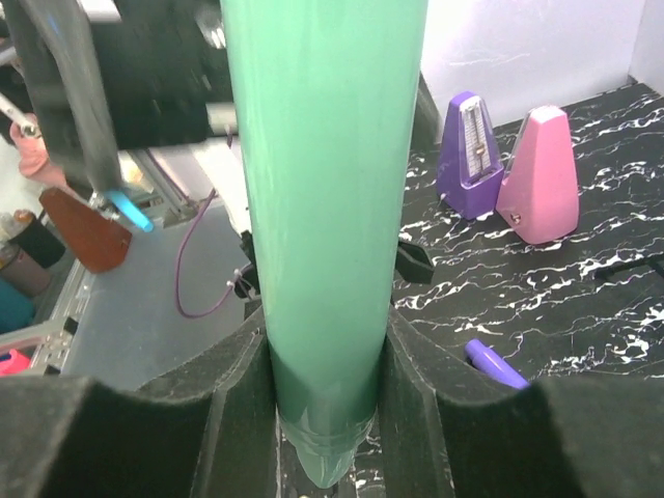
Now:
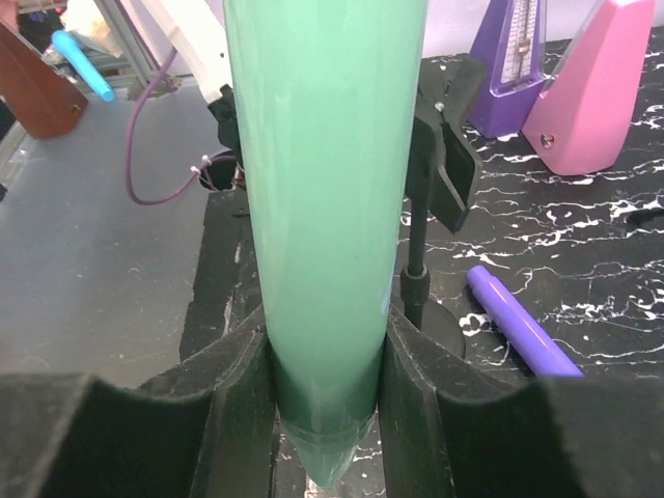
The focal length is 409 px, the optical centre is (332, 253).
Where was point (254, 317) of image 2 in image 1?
on the gripper
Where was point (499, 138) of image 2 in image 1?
[478, 218]
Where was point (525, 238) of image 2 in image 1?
[512, 305]
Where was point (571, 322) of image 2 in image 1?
[560, 375]
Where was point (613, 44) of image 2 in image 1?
[544, 147]
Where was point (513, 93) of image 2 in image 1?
[479, 184]
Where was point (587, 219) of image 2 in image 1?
[561, 280]
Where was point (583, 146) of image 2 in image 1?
[545, 220]
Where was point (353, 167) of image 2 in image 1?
moved
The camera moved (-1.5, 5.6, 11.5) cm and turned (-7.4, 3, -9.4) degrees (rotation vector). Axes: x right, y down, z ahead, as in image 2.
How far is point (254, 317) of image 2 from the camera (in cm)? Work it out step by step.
Match in image 1: it moves with the camera, so can't triangulate
Estimated depth ≈ 11.9 cm
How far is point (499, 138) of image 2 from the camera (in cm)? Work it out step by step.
Match in image 1: (478, 218)
Lens distortion: small
Without the rotation = (478, 218) rotated by (7.4, -3, 9.4) degrees = (464, 188)
Parallax in y = 188 - 138 = 50 px
Pixels from centre = 188 - 253 = -65 px
Depth = (focal length × move down - pixels from centre × move ahead) / parallax = (409 × 5.6 - (-65) × 11.5) / 50 = (2290.4 - (-747.5)) / 50 = 3037.9 / 50 = 60.8 cm
